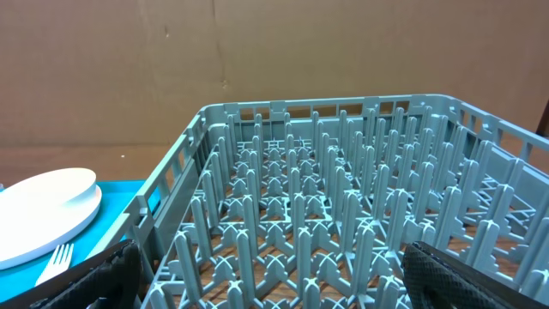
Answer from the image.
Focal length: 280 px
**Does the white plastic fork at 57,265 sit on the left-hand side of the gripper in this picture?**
yes

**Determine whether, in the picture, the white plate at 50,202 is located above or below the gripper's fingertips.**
above

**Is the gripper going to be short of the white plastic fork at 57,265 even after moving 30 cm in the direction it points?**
no

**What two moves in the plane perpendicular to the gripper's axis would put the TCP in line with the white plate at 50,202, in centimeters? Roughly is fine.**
left 30 cm, down 14 cm

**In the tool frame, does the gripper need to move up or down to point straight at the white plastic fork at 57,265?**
down

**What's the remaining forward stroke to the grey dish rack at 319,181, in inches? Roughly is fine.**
12 in

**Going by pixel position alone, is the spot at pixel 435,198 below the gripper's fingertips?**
no

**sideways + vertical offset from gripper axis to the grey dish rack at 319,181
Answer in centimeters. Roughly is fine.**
right 7 cm, down 15 cm

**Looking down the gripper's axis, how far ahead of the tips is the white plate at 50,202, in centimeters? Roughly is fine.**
24 cm

